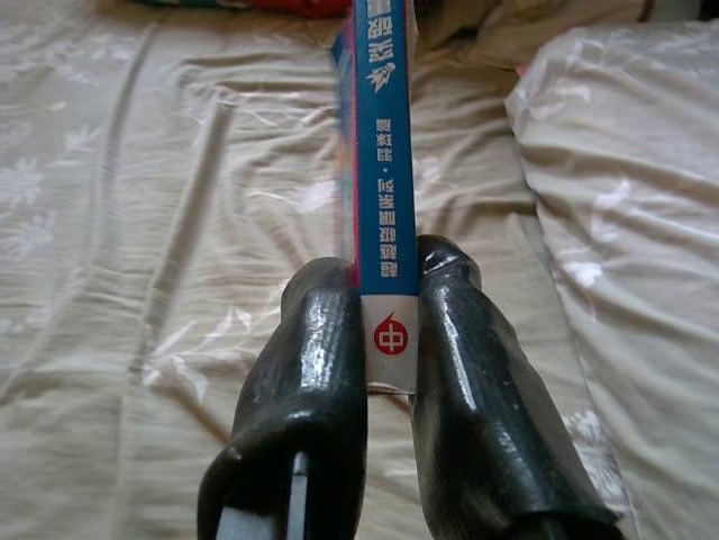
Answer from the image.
point <363, 203> depth estimate:
84 millimeters
point <223, 159> to point <370, 192> dist:
522 millimeters
point <370, 192> observed depth:
84 millimeters
point <420, 239>/point <434, 520> closer to camera:
point <434, 520>
point <223, 159> depth (from camera):
563 millimeters
measured depth of point <360, 25>:
93 millimeters
point <667, 347> camera depth:
288 millimeters
dist point <420, 239> to point <667, 347>:
281 millimeters
